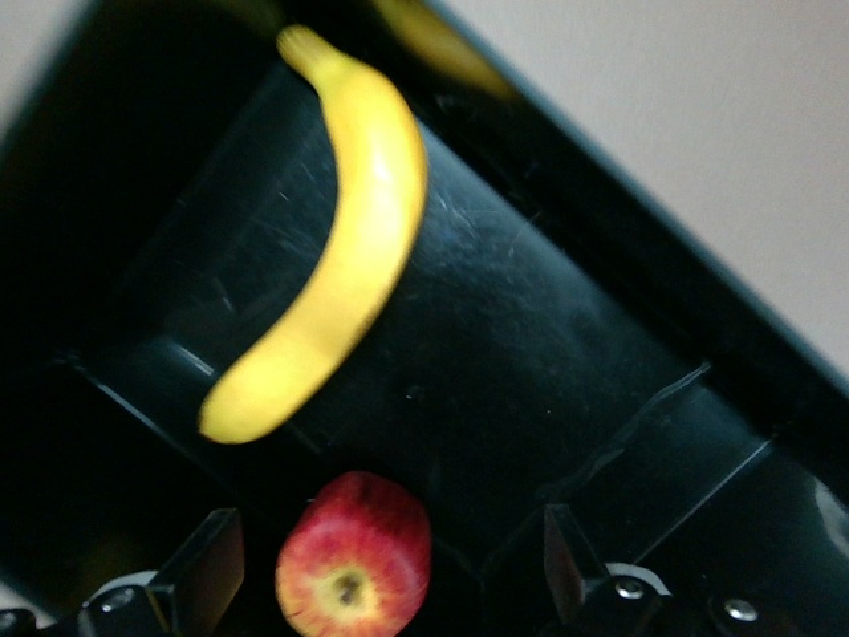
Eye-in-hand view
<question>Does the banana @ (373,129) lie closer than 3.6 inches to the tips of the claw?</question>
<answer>no</answer>
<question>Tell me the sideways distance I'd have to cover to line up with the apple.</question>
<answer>left: 0.9 inches</answer>
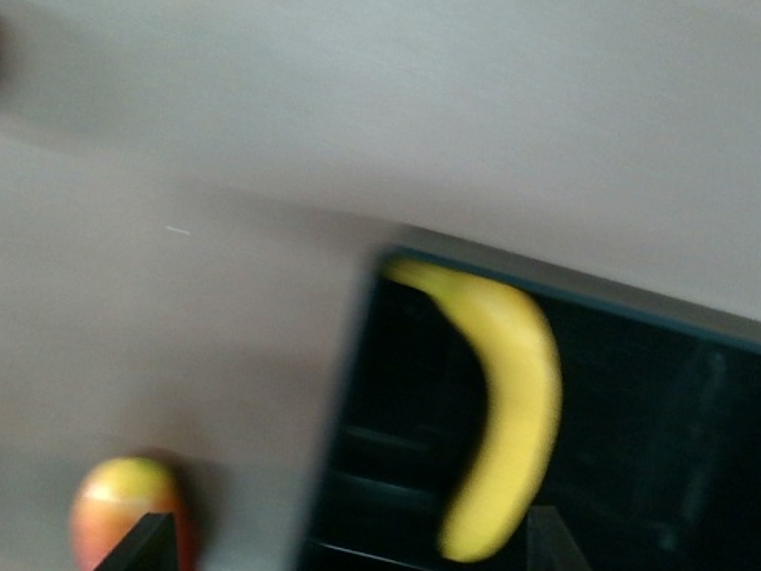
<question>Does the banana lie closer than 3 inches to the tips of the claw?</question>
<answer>no</answer>
